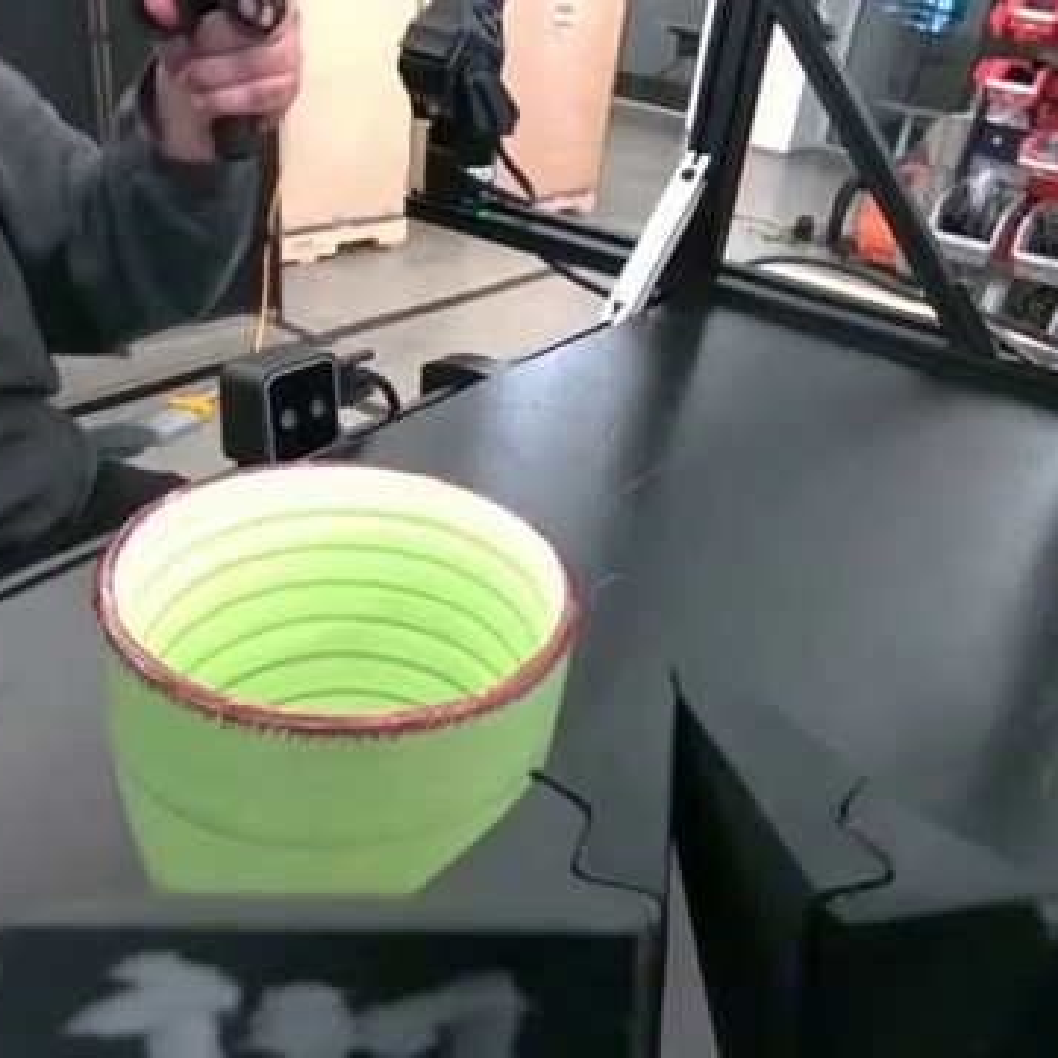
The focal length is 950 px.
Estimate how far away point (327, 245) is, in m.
3.369
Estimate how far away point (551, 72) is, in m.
3.484
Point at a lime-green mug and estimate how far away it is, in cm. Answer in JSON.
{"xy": [336, 677], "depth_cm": 22.9}
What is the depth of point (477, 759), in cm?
16.2
